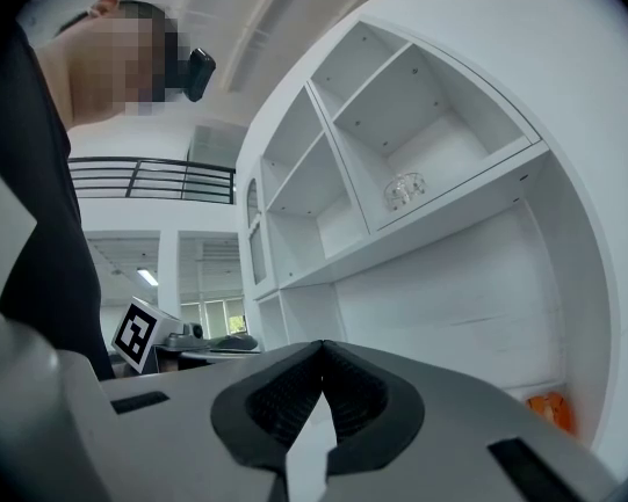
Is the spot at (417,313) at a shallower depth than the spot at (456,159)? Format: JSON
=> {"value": false}
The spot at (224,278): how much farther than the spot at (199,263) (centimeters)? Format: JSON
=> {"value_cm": 80.5}
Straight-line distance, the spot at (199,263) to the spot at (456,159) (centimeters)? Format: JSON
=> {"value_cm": 399.8}
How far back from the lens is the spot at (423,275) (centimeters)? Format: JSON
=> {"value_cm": 43.7}
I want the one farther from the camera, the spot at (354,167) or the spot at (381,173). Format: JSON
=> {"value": "spot at (381,173)"}
